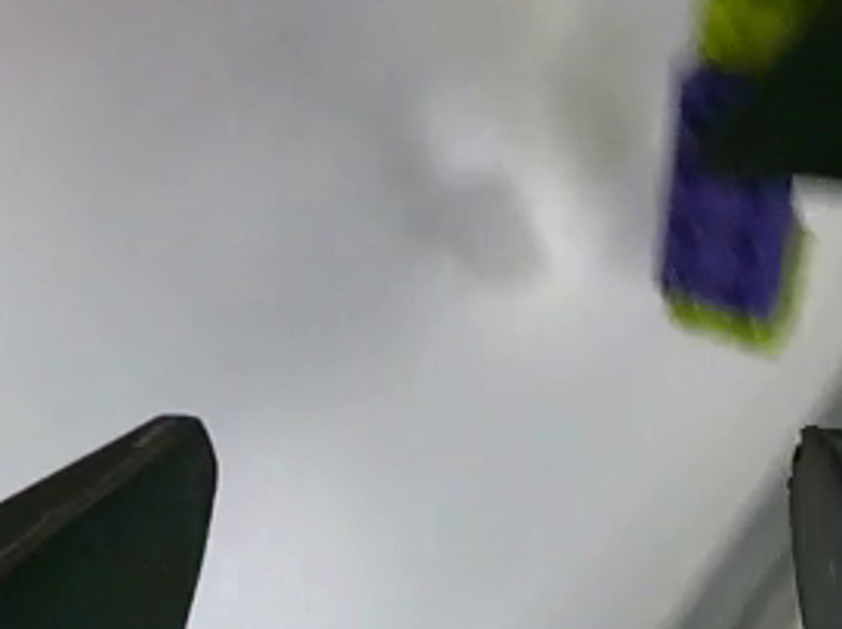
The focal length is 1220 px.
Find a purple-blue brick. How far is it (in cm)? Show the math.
Pixel: (729, 229)
Edges: (669, 187), (791, 200)
Span in pixels = sqrt((791 - 669)^2 + (200 - 187)^2) = 123 px
Physical span ≈ 3.0 cm
Depth = focal length * physical span / span in pixels = 1220 * 3.0 / 123 = 29.8 cm
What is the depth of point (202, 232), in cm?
32.7
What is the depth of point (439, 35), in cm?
35.1
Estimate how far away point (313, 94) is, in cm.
33.7
